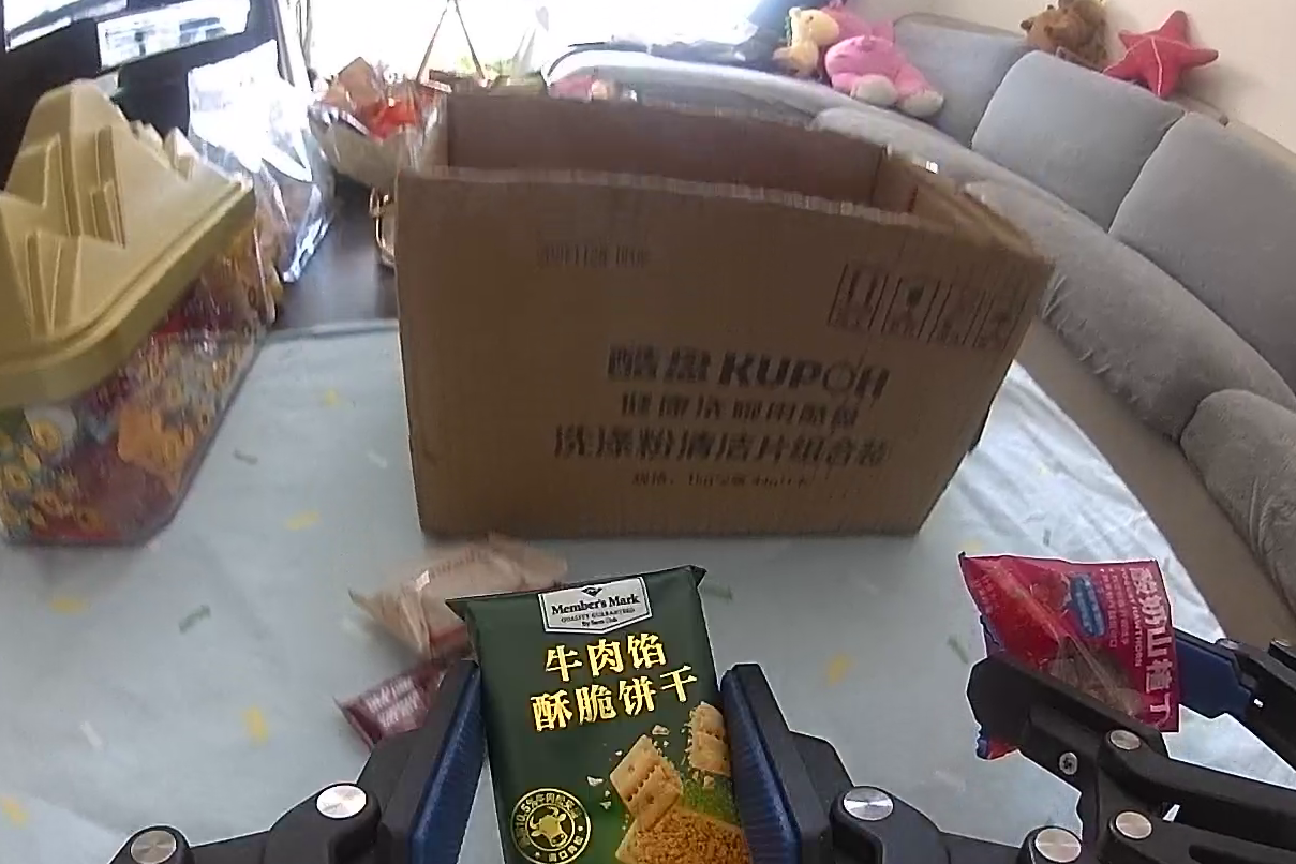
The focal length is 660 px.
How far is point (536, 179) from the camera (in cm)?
16.3
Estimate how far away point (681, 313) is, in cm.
19.8
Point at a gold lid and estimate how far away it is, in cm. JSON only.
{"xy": [102, 226], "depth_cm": 20.0}
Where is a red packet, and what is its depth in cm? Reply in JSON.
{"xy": [1084, 623], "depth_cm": 13.0}
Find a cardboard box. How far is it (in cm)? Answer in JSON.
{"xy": [661, 317], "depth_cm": 19.8}
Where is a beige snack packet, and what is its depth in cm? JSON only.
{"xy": [411, 608], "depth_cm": 20.2}
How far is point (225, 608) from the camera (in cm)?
22.6
